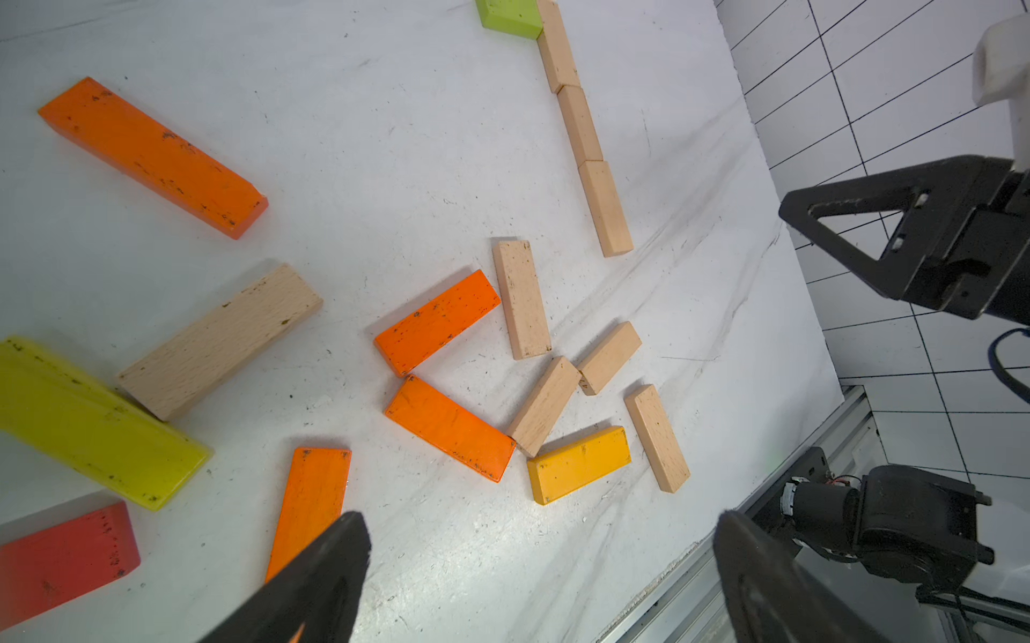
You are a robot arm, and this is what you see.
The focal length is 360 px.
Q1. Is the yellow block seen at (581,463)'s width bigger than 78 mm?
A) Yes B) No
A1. B

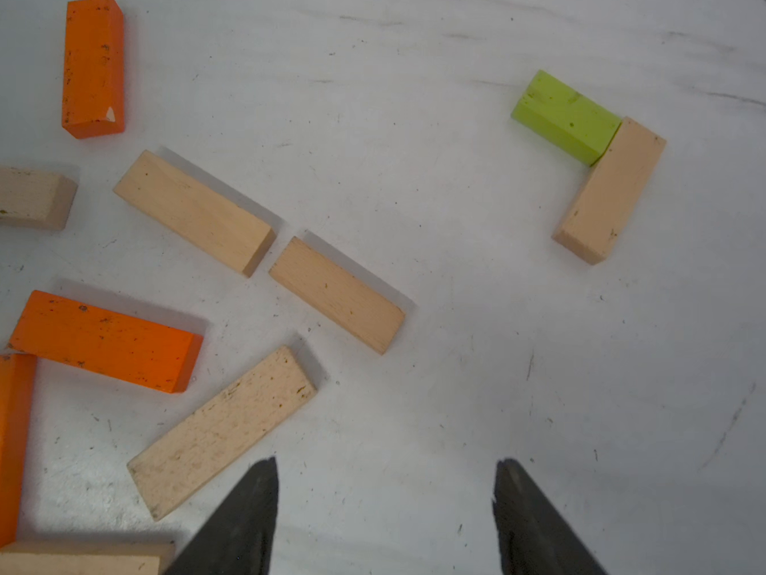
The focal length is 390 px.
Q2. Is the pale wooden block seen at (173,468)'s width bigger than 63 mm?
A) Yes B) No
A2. B

